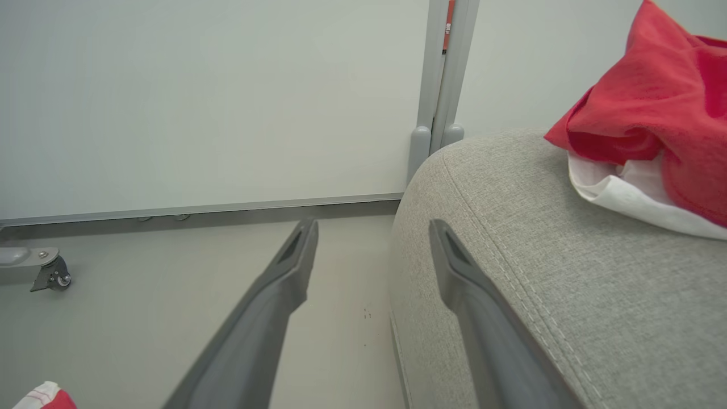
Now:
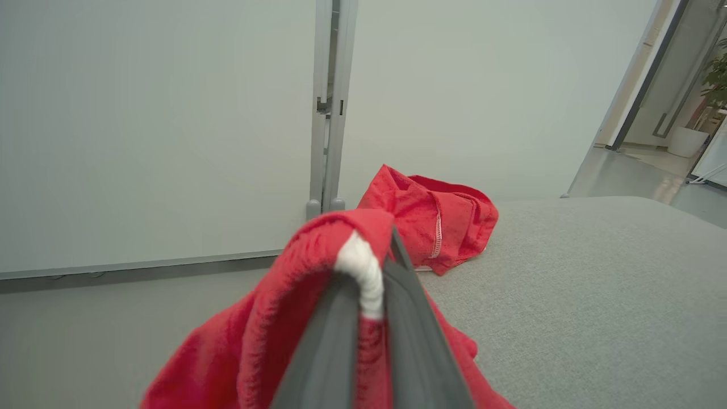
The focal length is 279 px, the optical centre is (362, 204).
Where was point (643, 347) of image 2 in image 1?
out of view
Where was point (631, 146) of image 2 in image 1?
out of view
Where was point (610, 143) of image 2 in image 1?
out of view
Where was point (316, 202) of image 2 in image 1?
[425, 130]
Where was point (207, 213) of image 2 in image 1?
[289, 146]
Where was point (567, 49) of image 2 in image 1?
out of view
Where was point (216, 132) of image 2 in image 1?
[293, 25]
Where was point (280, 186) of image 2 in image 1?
[379, 107]
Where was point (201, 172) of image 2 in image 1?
[279, 89]
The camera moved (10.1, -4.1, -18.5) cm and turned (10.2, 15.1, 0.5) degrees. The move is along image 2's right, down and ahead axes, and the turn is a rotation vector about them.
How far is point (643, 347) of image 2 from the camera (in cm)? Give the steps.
In image 1: out of view, so can't triangulate
Depth ≈ 29.1 cm
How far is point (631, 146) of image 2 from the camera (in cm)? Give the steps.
In image 1: out of view, so can't triangulate
Depth ≈ 331.9 cm
